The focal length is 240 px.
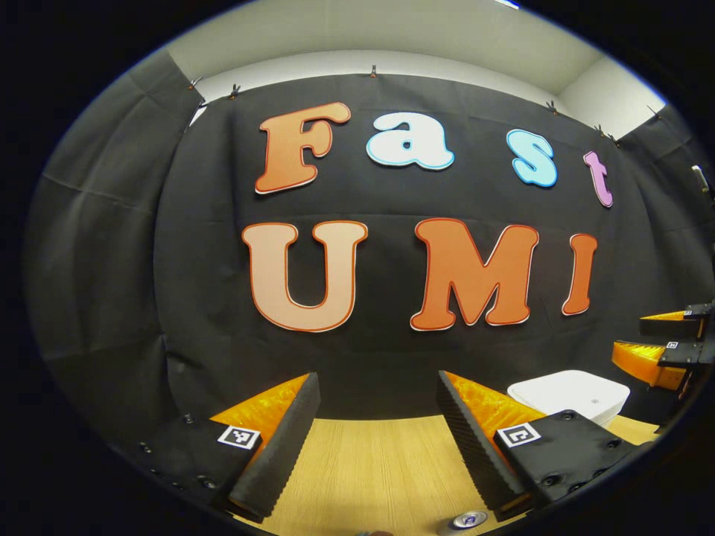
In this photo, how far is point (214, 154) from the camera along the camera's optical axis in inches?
23.16

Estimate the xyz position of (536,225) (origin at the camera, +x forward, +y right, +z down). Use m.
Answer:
(0.529, 0.507, -0.141)

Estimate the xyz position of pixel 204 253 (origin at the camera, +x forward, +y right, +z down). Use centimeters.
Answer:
(55.8, -42.2, -4.7)

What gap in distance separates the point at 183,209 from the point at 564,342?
1224 millimetres

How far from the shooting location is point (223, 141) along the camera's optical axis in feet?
1.990

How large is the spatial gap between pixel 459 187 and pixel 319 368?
65.0cm

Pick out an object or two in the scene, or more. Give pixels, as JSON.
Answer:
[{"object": "pop can", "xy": [468, 519]}]

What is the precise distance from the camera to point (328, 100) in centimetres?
60.1

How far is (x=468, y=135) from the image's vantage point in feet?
1.863

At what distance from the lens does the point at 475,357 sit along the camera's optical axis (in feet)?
1.734

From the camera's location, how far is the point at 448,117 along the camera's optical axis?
1.891 ft

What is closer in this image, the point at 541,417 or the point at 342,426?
the point at 541,417

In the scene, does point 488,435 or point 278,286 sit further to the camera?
point 278,286

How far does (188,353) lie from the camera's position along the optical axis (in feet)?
1.549

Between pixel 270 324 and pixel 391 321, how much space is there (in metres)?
0.307

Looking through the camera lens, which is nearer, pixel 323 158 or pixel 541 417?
pixel 541 417

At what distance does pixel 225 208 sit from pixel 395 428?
33.84 inches

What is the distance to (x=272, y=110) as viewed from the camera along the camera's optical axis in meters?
0.615
